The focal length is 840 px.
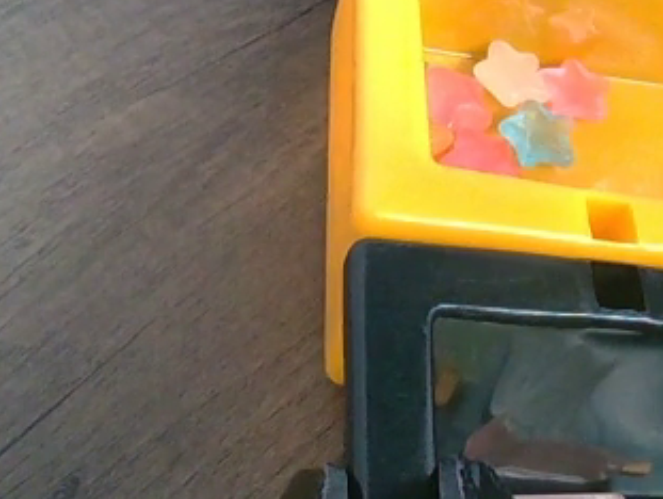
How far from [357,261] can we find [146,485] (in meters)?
0.085

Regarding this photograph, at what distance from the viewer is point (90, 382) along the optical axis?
172mm

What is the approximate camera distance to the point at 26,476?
6.32 inches

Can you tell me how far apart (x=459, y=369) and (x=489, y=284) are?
17 millimetres

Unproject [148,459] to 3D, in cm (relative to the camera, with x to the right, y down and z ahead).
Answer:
(-3.5, 4.0, 16.6)

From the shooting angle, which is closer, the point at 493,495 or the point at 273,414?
the point at 493,495

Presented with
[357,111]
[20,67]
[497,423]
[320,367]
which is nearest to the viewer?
[357,111]

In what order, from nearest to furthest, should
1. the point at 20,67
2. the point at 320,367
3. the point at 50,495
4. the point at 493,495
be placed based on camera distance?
the point at 493,495 < the point at 50,495 < the point at 320,367 < the point at 20,67

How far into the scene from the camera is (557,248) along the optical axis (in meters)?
0.105

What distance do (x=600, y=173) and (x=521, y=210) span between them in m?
0.119

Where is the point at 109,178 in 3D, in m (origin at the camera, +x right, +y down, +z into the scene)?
(-0.051, -0.017, 0.198)

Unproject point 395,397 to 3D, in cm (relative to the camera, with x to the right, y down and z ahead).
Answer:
(0.7, 1.6, 9.3)

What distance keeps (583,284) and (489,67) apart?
0.128 metres

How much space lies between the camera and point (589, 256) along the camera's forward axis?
0.106 m

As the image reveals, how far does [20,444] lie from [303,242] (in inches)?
2.90

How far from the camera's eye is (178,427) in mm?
170

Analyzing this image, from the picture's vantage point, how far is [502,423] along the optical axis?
0.134 m

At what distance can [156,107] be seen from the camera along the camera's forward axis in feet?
0.693

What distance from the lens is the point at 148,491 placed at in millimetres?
163

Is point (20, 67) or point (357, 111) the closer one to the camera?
point (357, 111)

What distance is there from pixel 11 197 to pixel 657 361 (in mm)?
142

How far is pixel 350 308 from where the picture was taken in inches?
3.89

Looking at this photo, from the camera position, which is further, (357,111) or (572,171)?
(572,171)
